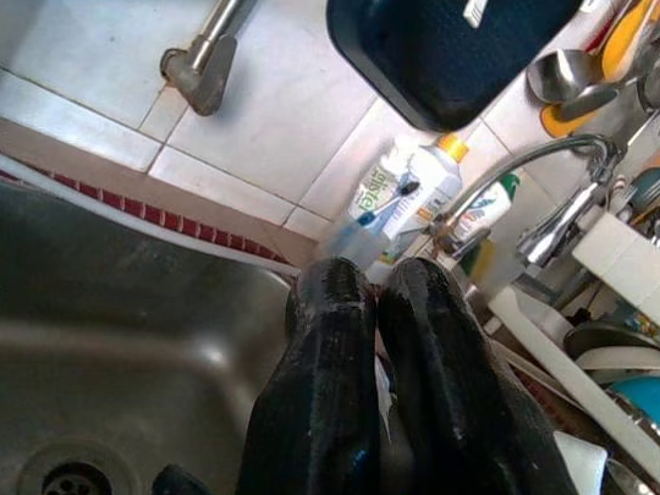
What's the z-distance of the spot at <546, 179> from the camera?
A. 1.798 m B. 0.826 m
B
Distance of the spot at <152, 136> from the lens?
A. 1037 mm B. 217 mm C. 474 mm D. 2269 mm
C
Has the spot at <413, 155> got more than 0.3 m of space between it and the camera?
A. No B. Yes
B
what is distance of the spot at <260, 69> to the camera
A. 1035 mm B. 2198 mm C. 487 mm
C
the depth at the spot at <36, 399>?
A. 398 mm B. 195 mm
A
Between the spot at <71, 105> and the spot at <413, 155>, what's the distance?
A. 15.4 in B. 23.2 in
A
